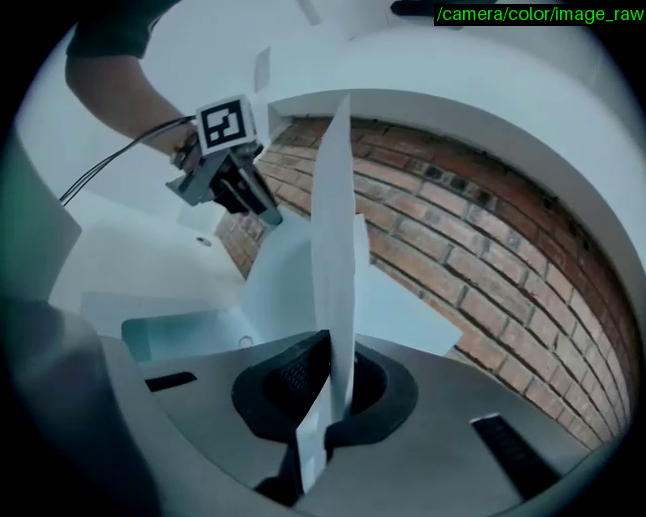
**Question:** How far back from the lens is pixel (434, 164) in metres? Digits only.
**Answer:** 0.308

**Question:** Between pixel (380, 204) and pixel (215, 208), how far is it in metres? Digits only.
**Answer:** 0.744

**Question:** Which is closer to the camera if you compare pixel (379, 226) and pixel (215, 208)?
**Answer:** pixel (379, 226)

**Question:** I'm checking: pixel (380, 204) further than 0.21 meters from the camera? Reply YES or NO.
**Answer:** YES

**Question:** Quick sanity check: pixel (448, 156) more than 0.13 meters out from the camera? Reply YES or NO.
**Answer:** YES

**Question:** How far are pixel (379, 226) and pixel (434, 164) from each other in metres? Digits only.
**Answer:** 0.227

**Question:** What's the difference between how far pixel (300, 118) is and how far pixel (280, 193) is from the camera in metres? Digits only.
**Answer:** 0.095

